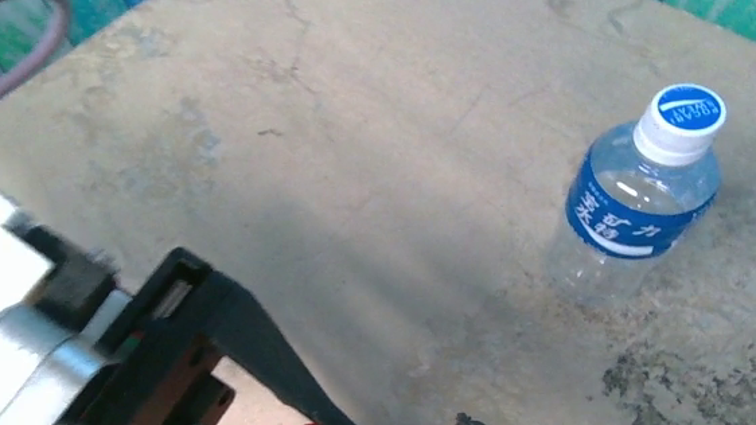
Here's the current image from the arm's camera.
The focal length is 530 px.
- width of the white cap (cm): 3
- width of the bottle at (646, 180) (cm): 6
- the white cap camera distance (cm): 23
- the bottle at (646, 180) camera depth (cm): 25
